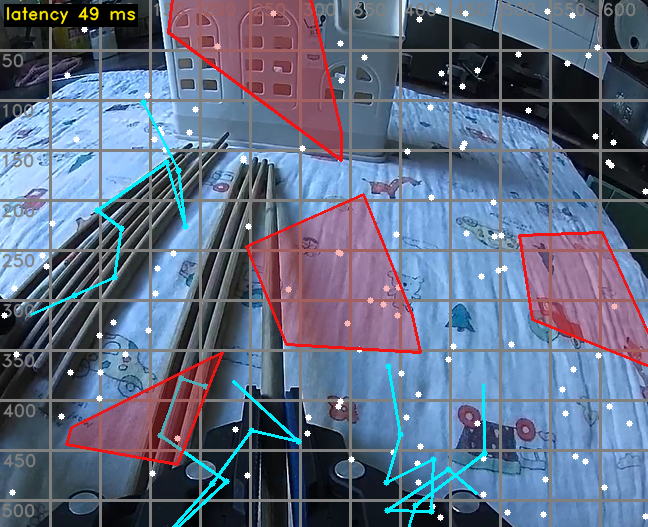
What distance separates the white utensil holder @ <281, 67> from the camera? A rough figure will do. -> ~26 cm
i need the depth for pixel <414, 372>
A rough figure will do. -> ~16 cm
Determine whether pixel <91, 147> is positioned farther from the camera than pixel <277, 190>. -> yes
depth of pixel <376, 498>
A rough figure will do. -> ~6 cm
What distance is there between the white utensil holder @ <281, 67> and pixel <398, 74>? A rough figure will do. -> ~48 cm
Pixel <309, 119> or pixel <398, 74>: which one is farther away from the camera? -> pixel <398, 74>
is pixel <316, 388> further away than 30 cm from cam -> no
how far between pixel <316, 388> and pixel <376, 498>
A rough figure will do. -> ~9 cm
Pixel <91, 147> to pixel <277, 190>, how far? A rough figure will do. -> ~20 cm
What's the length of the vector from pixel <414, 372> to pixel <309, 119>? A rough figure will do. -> ~21 cm
